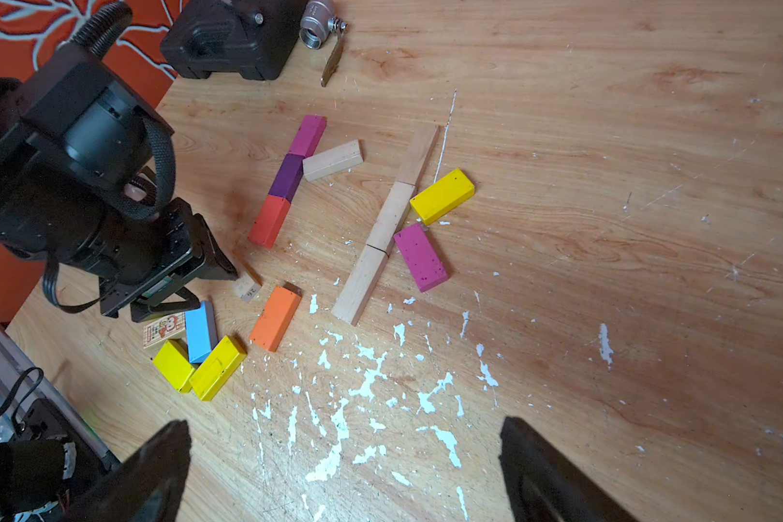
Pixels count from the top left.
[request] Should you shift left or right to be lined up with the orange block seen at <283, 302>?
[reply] left
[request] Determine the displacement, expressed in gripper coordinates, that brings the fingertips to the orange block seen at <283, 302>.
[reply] 7.0 cm to the left / 11.3 cm down / 22.7 cm forward
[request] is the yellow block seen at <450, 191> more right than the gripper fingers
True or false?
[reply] true
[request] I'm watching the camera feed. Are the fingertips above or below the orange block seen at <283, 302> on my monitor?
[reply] below
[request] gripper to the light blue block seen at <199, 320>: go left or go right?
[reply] left
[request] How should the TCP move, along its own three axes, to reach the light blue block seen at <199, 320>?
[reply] 17.3 cm to the left / 14.7 cm down / 24.0 cm forward
